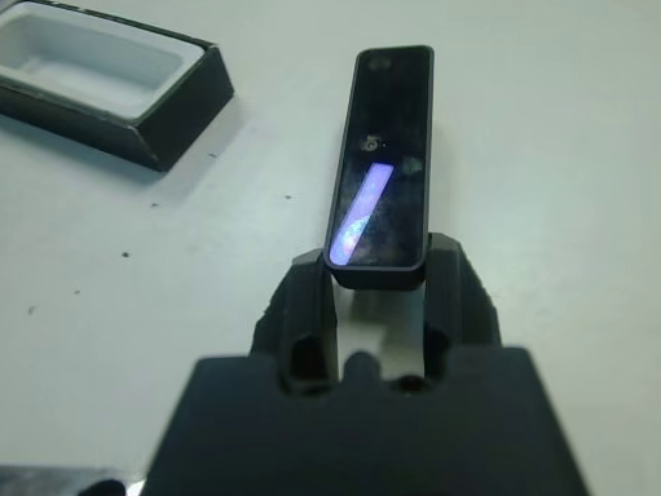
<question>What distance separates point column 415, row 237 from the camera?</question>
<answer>0.104 m.</answer>
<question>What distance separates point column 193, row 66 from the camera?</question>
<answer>0.159 m.</answer>
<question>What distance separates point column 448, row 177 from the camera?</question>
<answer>0.153 m.</answer>
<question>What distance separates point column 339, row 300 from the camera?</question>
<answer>0.130 m.</answer>
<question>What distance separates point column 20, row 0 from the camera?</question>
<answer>0.187 m.</answer>
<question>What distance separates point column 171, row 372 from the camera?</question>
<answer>0.124 m.</answer>
